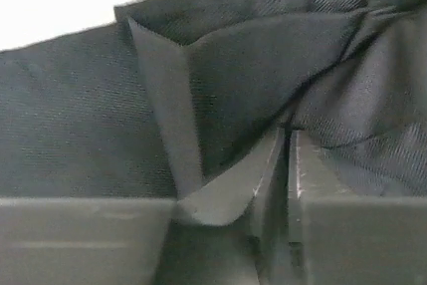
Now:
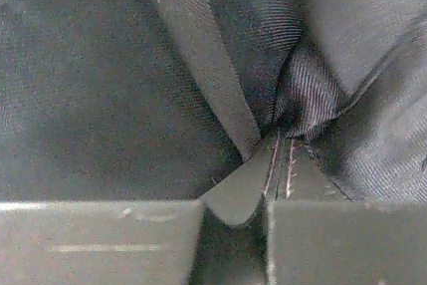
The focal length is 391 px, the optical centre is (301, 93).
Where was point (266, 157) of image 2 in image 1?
on the gripper
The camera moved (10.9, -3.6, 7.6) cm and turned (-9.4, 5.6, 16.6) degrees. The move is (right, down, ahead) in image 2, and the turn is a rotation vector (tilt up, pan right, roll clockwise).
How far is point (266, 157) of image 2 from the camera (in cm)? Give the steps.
In image 1: it moves with the camera, so can't triangulate
Depth by eye ≈ 10.9 cm
